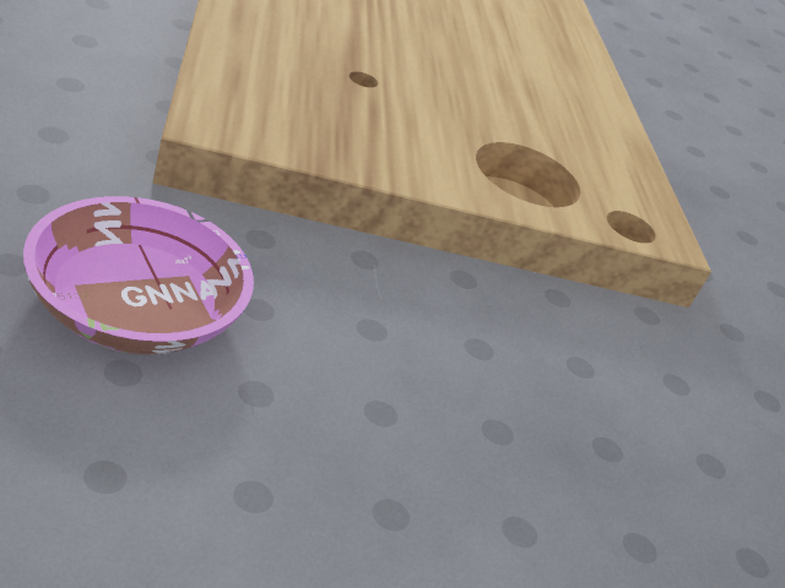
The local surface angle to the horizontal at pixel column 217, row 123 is 0 deg.
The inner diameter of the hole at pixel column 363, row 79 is 1.1 centimetres.
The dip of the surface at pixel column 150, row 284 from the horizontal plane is 0 deg.
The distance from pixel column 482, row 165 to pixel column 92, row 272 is 15.0 centimetres.
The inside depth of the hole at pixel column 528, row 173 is 1.4 centimetres.
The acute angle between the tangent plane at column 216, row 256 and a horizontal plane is 60 deg.
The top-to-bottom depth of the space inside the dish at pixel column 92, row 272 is 0.9 centimetres.
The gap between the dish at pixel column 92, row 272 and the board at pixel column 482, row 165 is 2.6 centimetres.
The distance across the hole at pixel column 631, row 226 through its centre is 1.7 centimetres.
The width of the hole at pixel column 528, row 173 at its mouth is 3.7 centimetres.
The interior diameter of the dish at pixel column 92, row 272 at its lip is 5.0 centimetres.
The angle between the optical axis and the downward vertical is 54 deg.
